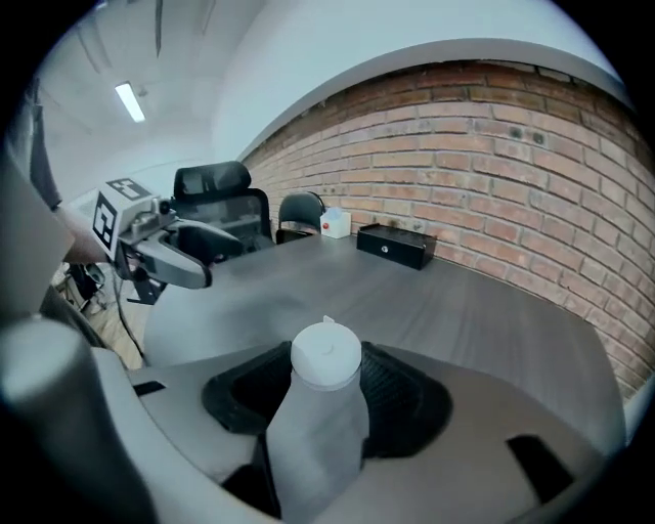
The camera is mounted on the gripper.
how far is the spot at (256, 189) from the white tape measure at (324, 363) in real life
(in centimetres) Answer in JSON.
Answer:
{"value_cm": 86.0}
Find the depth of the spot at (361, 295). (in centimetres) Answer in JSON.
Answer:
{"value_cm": 33.4}
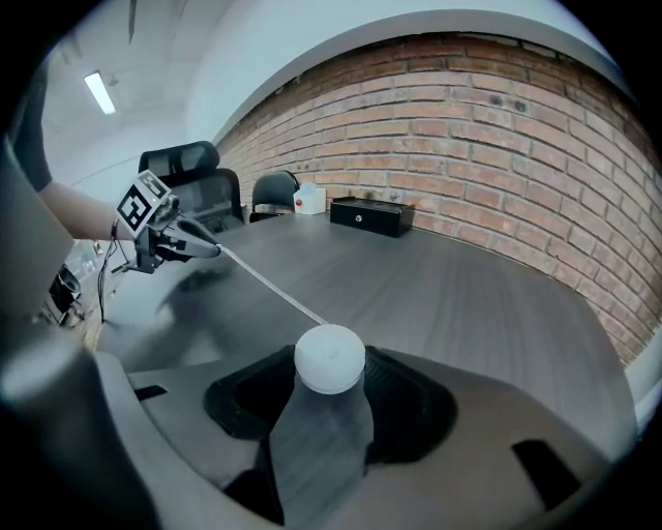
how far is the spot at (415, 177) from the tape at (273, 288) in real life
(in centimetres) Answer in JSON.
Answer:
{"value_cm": 51.9}
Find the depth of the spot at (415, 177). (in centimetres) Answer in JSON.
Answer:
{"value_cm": 42.7}
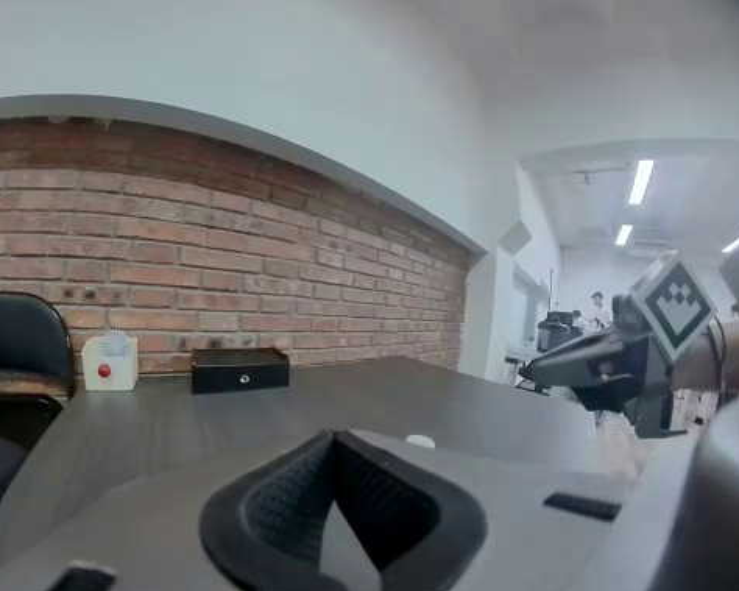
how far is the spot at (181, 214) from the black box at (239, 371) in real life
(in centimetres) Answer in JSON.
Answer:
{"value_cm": 45.7}
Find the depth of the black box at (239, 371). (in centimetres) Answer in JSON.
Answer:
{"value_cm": 48.8}
